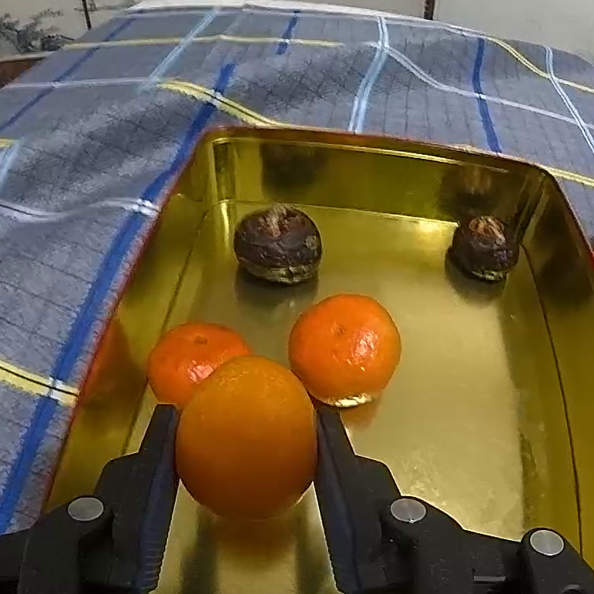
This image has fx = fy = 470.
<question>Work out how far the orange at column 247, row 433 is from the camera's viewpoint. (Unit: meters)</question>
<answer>0.097 meters</answer>
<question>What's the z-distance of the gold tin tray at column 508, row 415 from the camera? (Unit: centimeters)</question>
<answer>16.6 centimeters</answer>
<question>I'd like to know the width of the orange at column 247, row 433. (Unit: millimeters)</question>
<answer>31 millimeters</answer>
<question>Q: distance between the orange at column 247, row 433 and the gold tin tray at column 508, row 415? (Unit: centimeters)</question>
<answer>12.9 centimeters</answer>
